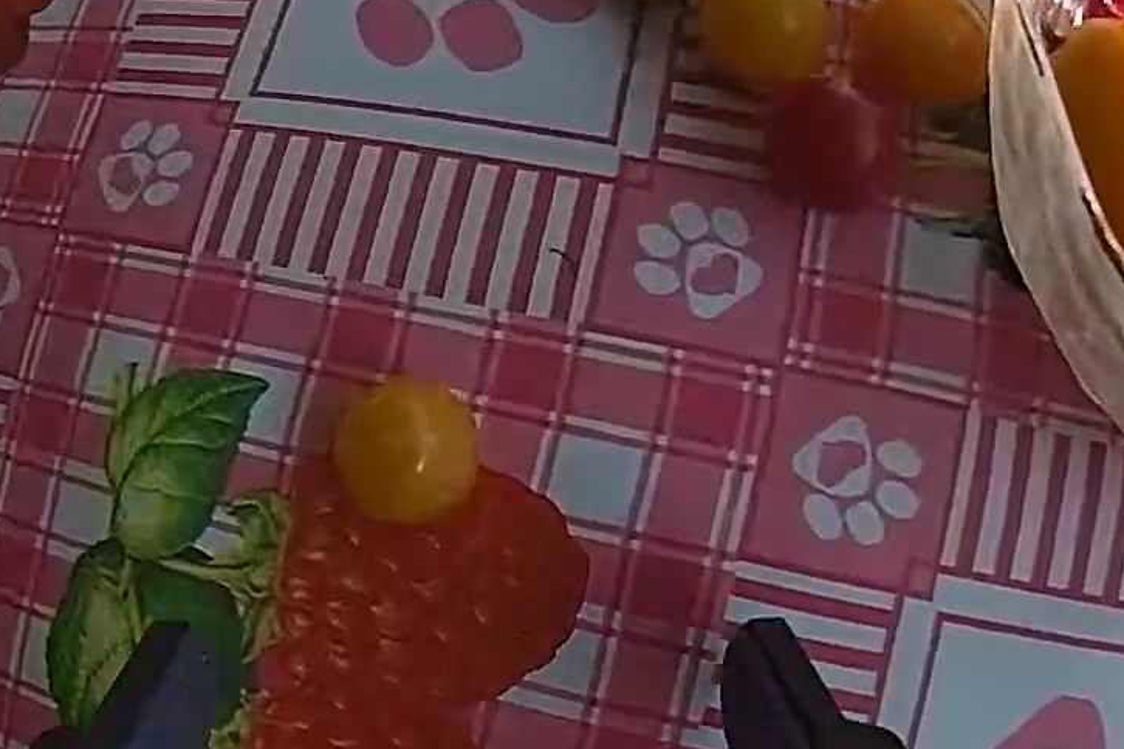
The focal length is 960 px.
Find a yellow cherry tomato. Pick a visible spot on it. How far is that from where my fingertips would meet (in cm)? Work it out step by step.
Where the fingertips would meet: pixel (472, 659), depth: about 12.9 cm
Yellow cherry tomato: pixel (406, 446), depth: about 13.0 cm
Forward = object depth - fingertip depth = 13.0 - 12.9 = 0.1 cm
Right of the fingertips: about -0.9 cm
Down from the fingertips: about -3.0 cm
Total distance = sqrt(forward^2 + right^2 + down^2) = sqrt(0.1^2 + (-0.9)^2 + (-3.0)^2) = 3.1 cm
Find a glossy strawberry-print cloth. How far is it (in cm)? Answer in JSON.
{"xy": [328, 118], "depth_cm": 16.0}
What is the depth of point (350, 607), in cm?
14.4
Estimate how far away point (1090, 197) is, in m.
0.085
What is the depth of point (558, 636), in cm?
13.7
